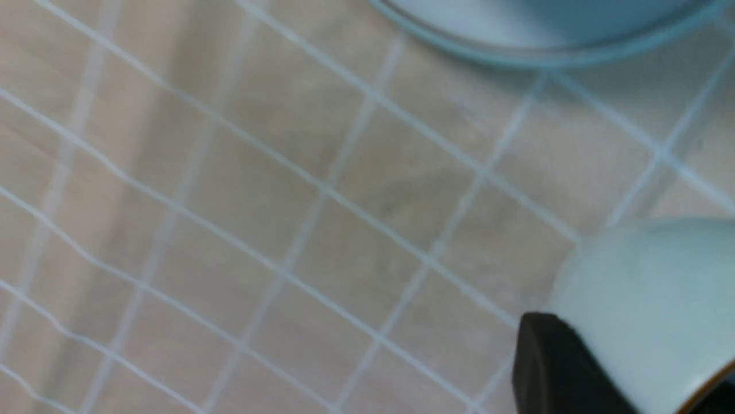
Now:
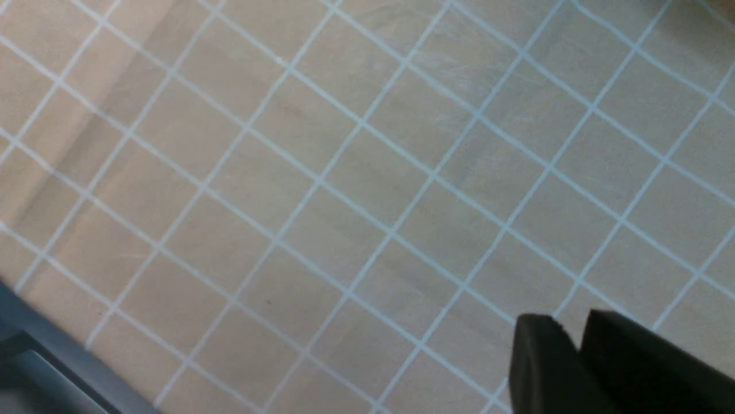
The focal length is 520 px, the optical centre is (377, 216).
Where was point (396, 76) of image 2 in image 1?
[414, 278]
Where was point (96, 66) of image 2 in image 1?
[46, 273]
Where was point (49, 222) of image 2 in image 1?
out of view
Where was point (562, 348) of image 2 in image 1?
on the gripper
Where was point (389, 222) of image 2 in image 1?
out of view
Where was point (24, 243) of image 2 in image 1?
out of view
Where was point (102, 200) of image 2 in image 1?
out of view
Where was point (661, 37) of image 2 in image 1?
out of view
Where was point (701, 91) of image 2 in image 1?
out of view
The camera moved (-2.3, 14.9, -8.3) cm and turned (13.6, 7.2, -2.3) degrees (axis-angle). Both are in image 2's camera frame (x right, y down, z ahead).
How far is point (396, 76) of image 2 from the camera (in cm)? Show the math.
In image 1: (414, 278)
Lens distortion: small
Corrected for the turn = (414, 278) rotated by (-13.6, -7.2, 2.3) degrees = (343, 410)
Parallax in y = 410 - 76 = 334 px
Pixels from centre = 410 - 216 = 194 px
Depth = (focal length × move down - pixels from centre × move ahead) / parallax = (520 × 14.9 - 194 × (-8.3)) / 334 = (7748 - (-1610.2)) / 334 = 9358.2 / 334 = 28.0 cm
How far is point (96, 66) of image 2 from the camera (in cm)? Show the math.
In image 1: (46, 273)
Lens distortion: small
Corrected for the turn = (46, 273) rotated by (-13.6, -7.2, 2.3) degrees = (-83, 399)
Parallax in y = 399 - 66 = 333 px
Pixels from centre = 399 - 216 = 183 px
Depth = (focal length × move down - pixels from centre × move ahead) / parallax = (520 × 14.9 - 183 × (-8.3)) / 333 = (7748 - (-1518.9)) / 333 = 9266.9 / 333 = 27.8 cm
